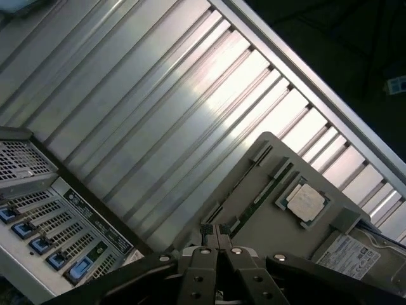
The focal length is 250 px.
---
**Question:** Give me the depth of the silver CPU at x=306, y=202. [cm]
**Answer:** 34.7 cm

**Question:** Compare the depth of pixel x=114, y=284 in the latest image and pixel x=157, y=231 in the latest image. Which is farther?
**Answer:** Pixel x=157, y=231 in the latest image

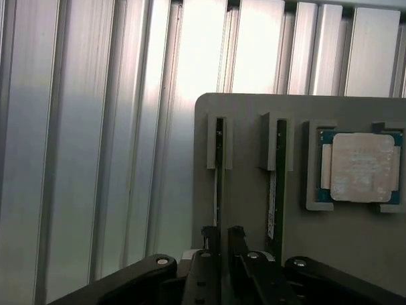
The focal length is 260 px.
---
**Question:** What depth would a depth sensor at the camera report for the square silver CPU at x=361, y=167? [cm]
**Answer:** 16.4 cm

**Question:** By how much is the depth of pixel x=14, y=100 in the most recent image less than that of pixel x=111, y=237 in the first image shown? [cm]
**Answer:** 16.1 cm

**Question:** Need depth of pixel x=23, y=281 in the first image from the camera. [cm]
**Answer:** 19.7 cm

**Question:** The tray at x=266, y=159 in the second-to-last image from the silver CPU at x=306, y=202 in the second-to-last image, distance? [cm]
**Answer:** 8.4 cm

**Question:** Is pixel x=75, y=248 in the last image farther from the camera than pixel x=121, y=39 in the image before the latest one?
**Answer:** No

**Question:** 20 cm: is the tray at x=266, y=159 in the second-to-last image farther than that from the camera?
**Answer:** Yes

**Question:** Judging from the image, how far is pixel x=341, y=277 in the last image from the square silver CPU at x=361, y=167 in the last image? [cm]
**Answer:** 9.8 cm

